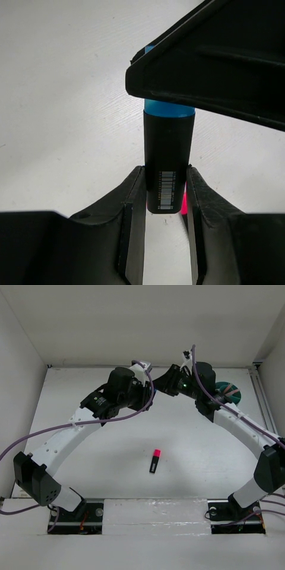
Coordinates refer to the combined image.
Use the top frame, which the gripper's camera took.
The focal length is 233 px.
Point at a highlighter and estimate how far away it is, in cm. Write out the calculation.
Location: (166, 167)
Endpoints: (144, 156), (188, 160)
Size in pixels = √((188 − 144)² + (160 − 156)²) = 44 px
Real size ≈ 2.5 cm
Distance = focal length × real size ÷ size in pixels = 233 × 2.5 ÷ 44 = 13.2 cm
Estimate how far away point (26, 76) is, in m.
0.364
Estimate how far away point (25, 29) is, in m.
0.370
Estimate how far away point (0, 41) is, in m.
0.359
